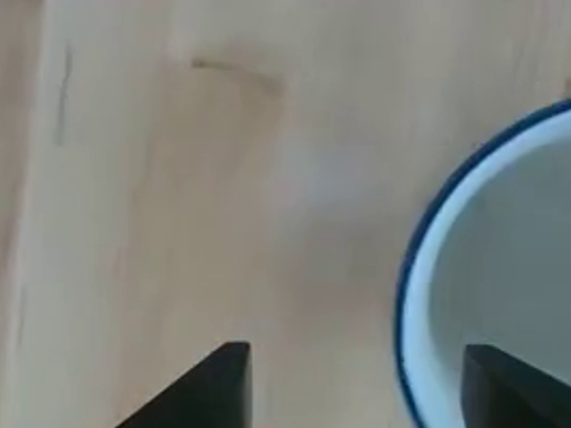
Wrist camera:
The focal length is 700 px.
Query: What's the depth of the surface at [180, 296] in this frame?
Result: 24.4cm.
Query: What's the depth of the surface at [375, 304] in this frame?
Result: 23.1cm.
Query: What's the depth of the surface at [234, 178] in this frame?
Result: 23.9cm.
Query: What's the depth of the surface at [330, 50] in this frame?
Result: 23.0cm.
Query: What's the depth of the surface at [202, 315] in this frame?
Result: 24.3cm.
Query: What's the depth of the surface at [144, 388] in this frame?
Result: 24.8cm.
